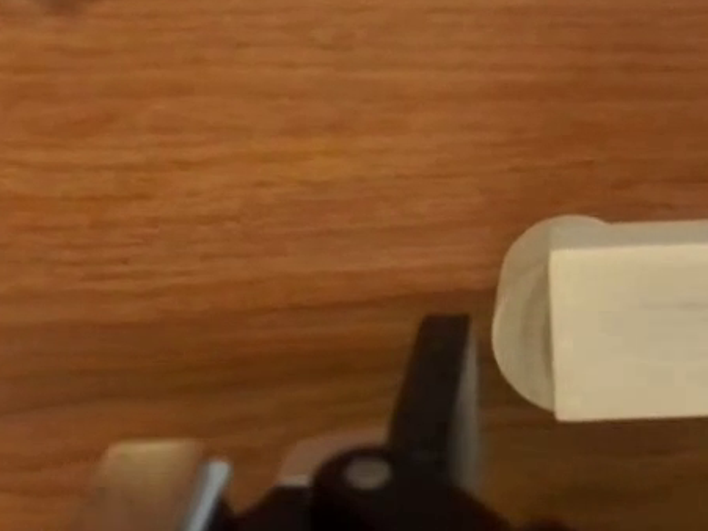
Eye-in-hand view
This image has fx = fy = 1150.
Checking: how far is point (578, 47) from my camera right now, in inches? It's about 8.2 inches away.
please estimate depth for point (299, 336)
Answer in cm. It's about 23.3 centimetres away.
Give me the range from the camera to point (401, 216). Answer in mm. Roughly 223 millimetres.
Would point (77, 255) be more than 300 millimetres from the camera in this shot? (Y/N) N
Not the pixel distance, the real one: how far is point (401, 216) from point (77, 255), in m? Best guess: 0.062 metres.
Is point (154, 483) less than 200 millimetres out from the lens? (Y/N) Y
